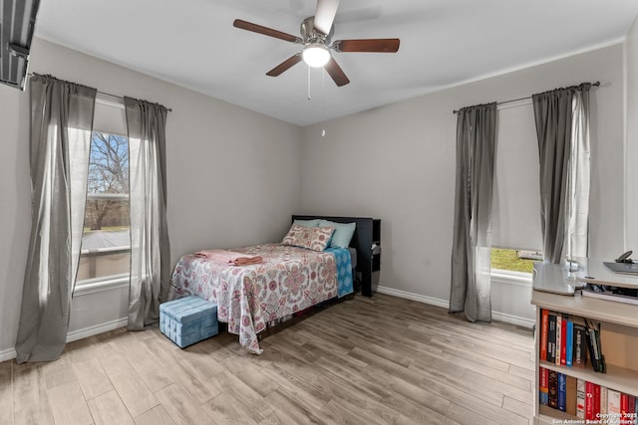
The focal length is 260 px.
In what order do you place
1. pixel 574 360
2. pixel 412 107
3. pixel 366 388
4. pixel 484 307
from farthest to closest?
1. pixel 412 107
2. pixel 484 307
3. pixel 366 388
4. pixel 574 360

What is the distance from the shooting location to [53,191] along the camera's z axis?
7.07 feet

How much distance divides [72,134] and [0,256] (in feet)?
3.62

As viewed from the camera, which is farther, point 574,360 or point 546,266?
point 546,266

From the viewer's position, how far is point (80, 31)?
210 cm

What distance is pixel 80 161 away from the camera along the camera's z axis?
231 centimetres

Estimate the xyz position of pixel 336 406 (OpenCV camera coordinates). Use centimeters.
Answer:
(11, 121, 161)

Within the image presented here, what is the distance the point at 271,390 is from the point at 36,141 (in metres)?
2.67

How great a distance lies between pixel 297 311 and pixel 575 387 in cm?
204

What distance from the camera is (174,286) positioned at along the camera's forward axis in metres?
2.92

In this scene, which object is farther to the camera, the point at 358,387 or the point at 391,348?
the point at 391,348

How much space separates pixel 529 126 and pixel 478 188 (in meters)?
0.75

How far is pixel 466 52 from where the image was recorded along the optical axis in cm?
237

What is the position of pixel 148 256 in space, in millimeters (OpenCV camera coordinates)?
(-1754, 450, 2654)

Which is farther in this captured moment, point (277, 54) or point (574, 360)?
point (277, 54)

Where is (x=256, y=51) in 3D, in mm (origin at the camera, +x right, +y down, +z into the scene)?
(-567, -1469, 2354)

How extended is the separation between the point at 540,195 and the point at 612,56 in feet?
4.17

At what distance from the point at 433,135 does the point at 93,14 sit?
3.39 metres

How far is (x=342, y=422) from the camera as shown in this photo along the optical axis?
4.86 feet

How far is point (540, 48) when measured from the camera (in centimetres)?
230

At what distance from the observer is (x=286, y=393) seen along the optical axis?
171 cm

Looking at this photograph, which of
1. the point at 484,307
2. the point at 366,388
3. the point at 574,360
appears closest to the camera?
the point at 574,360

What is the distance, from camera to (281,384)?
5.90 ft
